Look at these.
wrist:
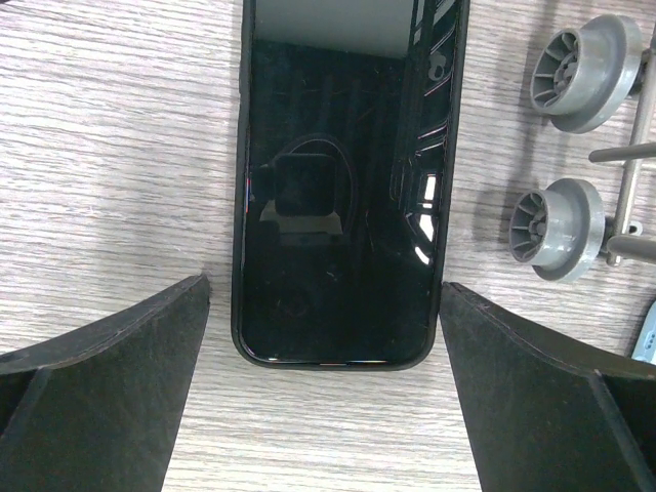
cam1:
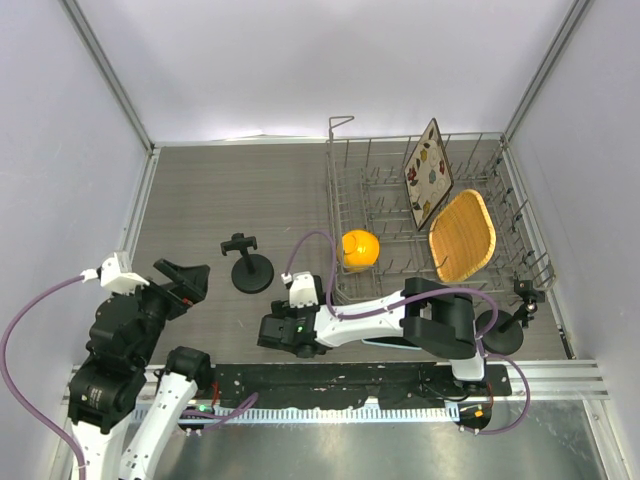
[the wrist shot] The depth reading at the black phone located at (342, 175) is 145 mm.
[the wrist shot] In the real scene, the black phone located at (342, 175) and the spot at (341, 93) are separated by 29 mm, point to point.
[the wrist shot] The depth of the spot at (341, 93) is 141 mm.
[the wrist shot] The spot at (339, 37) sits 139 mm from the camera.
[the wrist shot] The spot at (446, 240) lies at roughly 154 mm from the camera.
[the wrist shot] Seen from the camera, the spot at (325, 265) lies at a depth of 149 mm.
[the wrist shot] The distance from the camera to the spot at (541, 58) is 140 mm.
